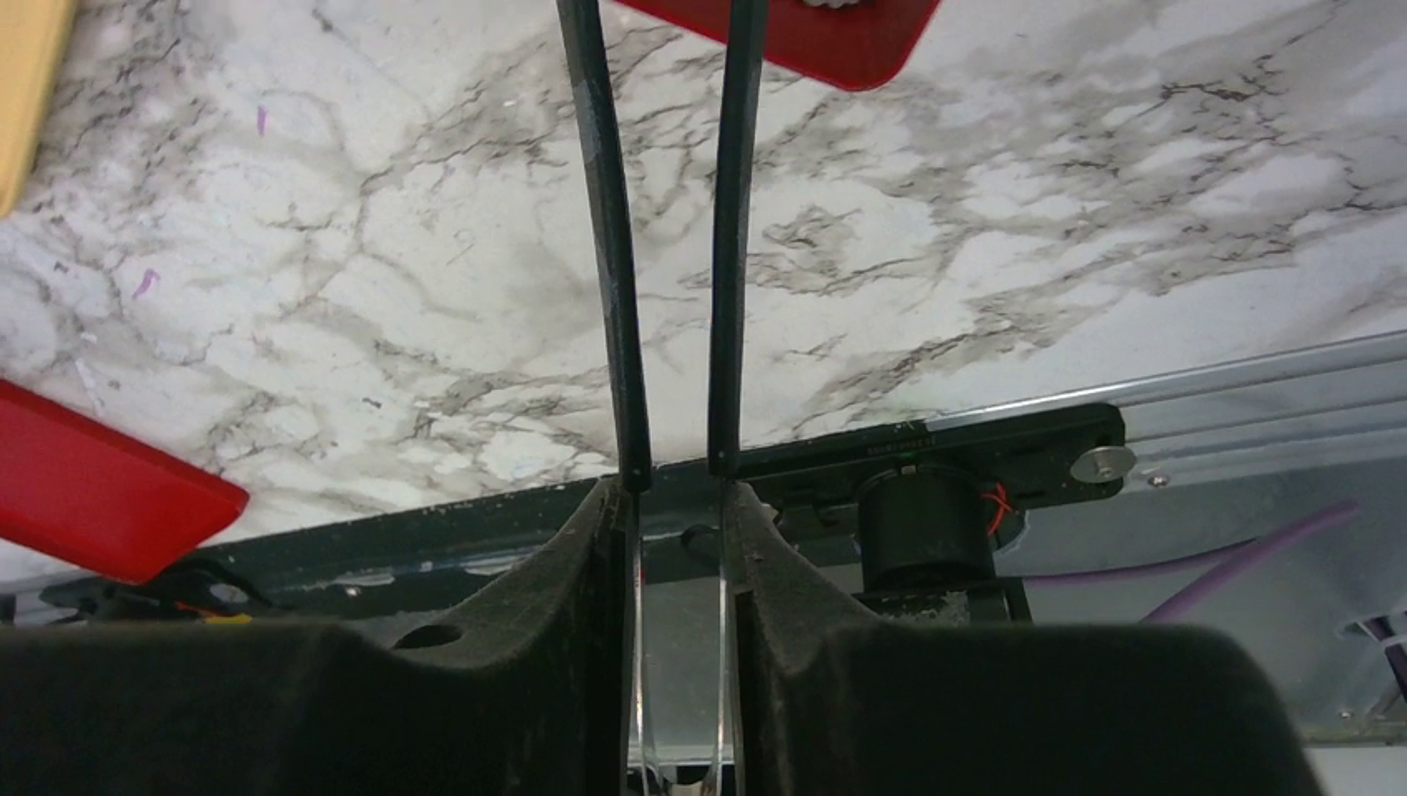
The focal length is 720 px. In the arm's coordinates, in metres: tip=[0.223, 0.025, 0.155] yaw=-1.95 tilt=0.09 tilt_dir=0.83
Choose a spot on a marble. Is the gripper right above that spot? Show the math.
Marble: pixel (1092, 211)
Where the gripper would land: (728, 142)
Error right in the picture ≈ 0.131 m
Error up in the picture ≈ -0.022 m
Picture right, in the arm's axes = (cos(yaw), sin(yaw)) = (cos(-1.95), sin(-1.95)) = (-0.370, -0.929)
Picture up, in the arm's axes = (-sin(yaw), cos(yaw)) = (0.929, -0.370)
Move = error right · picture right + error up · picture up = 0.131 · (-0.370, -0.929) + (-0.022) · (0.929, -0.370) = (-0.069, -0.114) m
Goal = tip + move = (0.223, 0.025) + (-0.069, -0.114) = (0.154, -0.089) m
Distance to move = √((-0.069)² + (-0.114)²) = 0.133 m
Lined up (within 0.02 m)? 0.133 ≥ 0.02, so no
